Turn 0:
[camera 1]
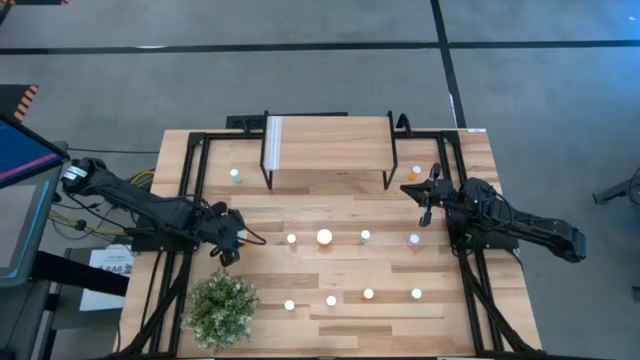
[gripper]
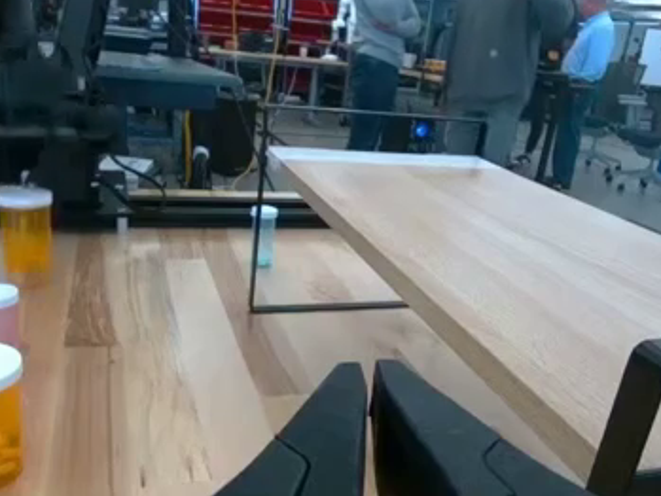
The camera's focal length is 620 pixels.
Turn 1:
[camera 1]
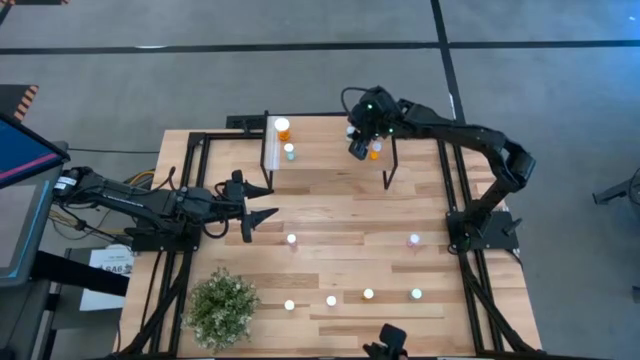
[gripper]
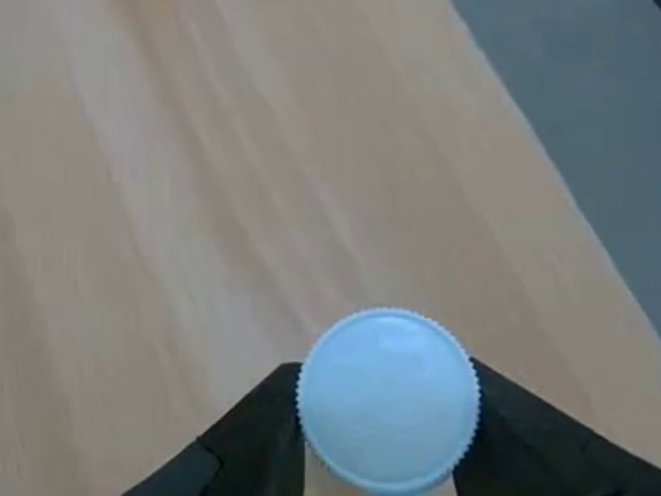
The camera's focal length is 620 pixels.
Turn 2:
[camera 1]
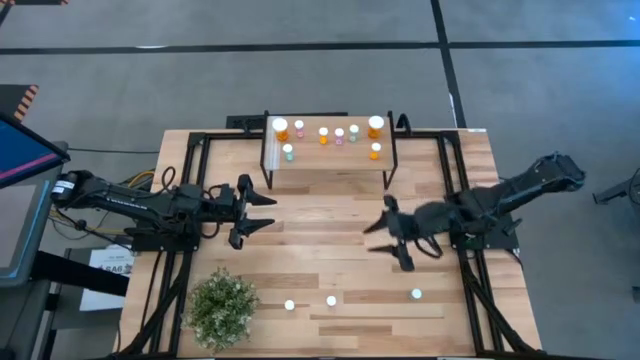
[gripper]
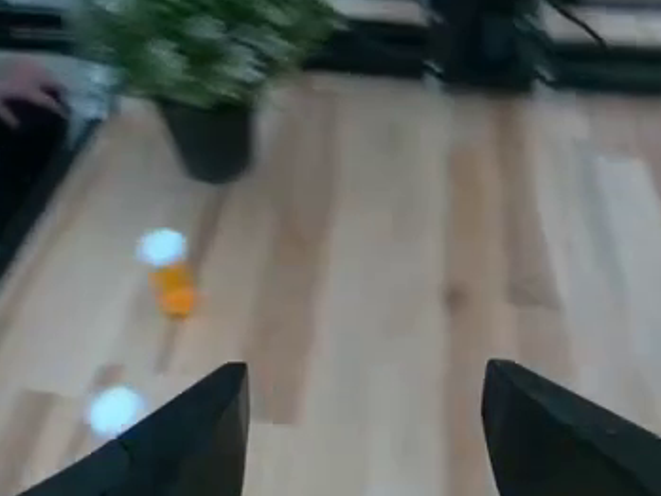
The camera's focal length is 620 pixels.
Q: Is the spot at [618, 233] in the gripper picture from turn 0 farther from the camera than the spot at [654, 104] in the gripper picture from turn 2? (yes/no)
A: no
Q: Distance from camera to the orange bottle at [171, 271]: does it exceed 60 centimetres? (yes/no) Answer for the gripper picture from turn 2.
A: no
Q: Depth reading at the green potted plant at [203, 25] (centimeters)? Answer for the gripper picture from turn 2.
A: approx. 39.5 centimetres
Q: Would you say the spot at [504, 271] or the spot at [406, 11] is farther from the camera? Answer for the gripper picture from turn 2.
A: the spot at [406, 11]
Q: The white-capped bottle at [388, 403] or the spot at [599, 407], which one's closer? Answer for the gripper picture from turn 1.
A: the white-capped bottle at [388, 403]
